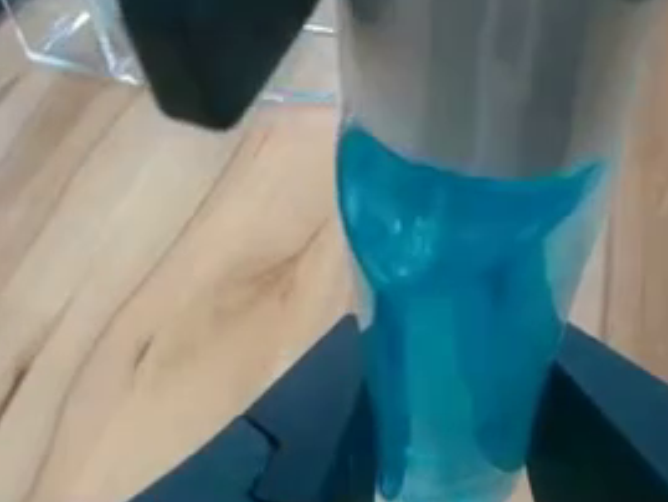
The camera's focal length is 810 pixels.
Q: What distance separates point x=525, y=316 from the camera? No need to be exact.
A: about 7 centimetres
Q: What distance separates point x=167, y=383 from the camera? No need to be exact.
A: about 26 centimetres
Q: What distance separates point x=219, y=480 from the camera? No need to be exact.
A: about 6 centimetres
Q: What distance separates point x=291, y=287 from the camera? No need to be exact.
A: about 28 centimetres
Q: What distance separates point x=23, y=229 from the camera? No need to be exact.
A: about 31 centimetres
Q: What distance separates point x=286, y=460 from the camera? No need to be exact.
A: about 7 centimetres
